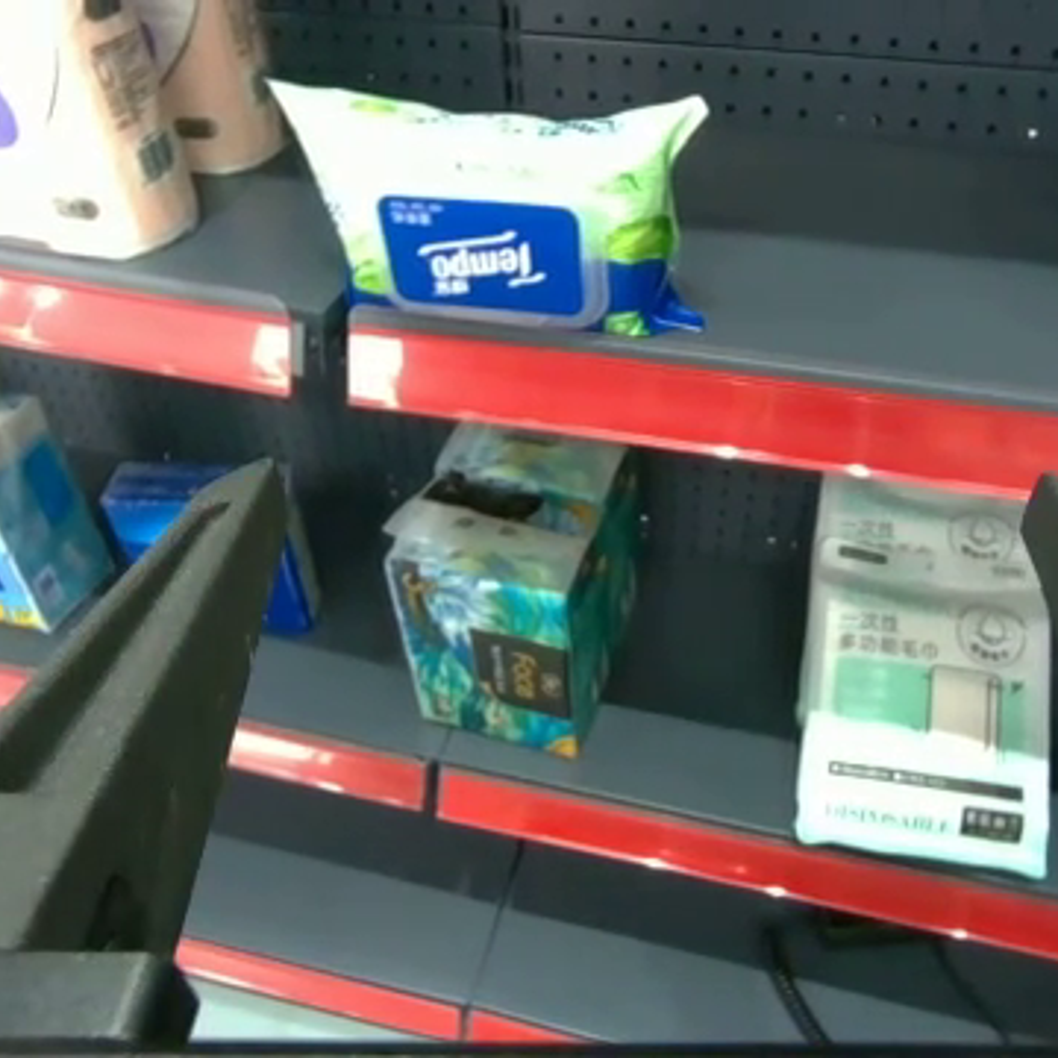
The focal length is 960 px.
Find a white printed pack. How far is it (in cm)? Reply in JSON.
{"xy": [927, 618], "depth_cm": 70.2}
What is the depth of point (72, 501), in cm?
83.4
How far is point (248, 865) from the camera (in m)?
1.042
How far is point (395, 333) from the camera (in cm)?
47.3
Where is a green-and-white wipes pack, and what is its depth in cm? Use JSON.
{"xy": [504, 210], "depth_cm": 42.1}
